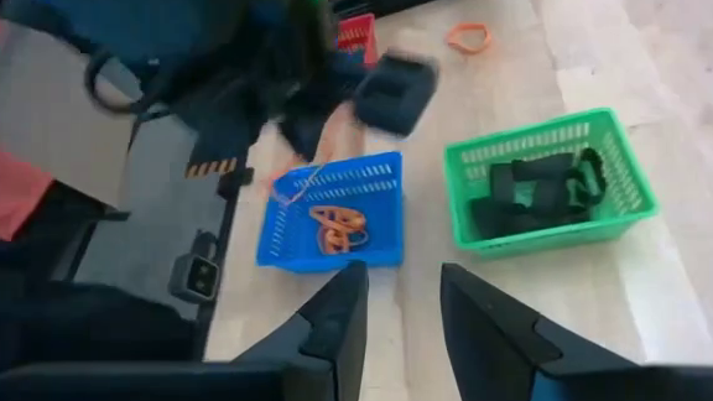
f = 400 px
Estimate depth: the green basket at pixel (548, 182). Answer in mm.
360 mm
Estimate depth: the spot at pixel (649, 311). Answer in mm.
305 mm
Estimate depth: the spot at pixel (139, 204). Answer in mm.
2021 mm
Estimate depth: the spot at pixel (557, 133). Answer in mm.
368 mm
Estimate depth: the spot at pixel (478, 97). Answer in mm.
481 mm
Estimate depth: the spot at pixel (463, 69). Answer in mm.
515 mm
